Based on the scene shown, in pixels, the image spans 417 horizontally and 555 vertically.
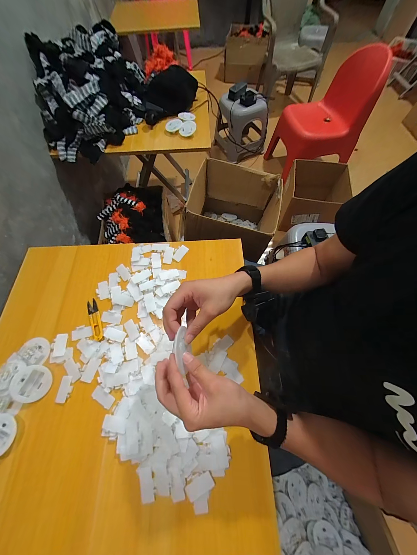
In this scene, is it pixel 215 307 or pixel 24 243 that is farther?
pixel 24 243

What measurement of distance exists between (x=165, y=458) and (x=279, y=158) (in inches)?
68.22

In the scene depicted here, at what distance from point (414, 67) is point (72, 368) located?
290.4 cm

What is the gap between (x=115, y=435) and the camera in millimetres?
362

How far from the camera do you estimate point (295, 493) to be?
0.549 m

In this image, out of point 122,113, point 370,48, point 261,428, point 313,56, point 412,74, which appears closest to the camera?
point 261,428

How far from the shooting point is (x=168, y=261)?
51.9 centimetres

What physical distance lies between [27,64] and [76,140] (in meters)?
0.244

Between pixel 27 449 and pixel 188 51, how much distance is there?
9.057 feet

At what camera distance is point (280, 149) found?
1371 millimetres

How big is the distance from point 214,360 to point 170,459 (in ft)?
0.583

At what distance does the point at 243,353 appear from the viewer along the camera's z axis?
41.9 centimetres

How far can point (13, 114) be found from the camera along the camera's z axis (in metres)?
0.573

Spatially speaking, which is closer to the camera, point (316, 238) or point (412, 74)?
point (316, 238)

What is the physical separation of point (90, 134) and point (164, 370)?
2.798 feet

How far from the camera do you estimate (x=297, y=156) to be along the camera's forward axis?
1125mm

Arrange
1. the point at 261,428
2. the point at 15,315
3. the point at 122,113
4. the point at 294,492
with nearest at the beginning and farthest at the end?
the point at 261,428, the point at 15,315, the point at 294,492, the point at 122,113

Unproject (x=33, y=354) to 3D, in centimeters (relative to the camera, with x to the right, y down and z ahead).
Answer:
(-37.3, 16.5, 41.9)

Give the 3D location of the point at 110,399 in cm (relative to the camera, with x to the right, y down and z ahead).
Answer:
(-19.4, 24.4, 39.0)

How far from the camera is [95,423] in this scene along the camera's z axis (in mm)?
378

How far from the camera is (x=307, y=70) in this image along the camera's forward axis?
136.3 cm

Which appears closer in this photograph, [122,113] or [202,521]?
[202,521]

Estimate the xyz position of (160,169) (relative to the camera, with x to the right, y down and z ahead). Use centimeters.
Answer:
(-31.0, -70.0, 127.6)
